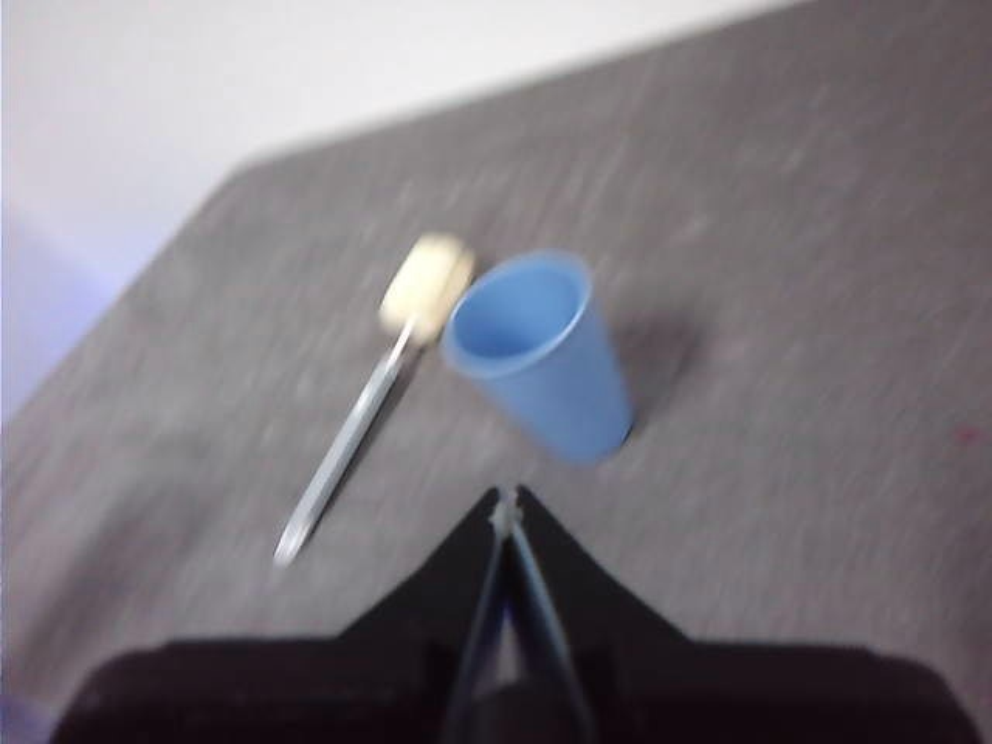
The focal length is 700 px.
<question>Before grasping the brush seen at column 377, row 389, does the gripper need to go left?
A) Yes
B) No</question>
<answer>A) Yes</answer>
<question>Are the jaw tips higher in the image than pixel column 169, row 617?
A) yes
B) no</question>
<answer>A) yes</answer>
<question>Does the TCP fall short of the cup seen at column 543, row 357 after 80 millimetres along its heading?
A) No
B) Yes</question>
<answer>B) Yes</answer>
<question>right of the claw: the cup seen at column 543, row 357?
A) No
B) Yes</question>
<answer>B) Yes</answer>
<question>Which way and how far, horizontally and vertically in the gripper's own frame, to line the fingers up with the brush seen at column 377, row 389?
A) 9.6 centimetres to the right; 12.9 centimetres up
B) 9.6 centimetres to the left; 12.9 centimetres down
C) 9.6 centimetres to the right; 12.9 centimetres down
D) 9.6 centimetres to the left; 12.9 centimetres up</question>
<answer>B) 9.6 centimetres to the left; 12.9 centimetres down</answer>
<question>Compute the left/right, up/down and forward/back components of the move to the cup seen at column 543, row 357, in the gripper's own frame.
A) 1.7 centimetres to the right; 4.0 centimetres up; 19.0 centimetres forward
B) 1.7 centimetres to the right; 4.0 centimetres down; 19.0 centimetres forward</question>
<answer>B) 1.7 centimetres to the right; 4.0 centimetres down; 19.0 centimetres forward</answer>
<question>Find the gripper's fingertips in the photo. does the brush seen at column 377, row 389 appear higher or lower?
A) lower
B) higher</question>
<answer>B) higher</answer>
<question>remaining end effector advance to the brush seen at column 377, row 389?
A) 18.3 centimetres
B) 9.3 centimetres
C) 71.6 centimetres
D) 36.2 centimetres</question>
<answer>D) 36.2 centimetres</answer>
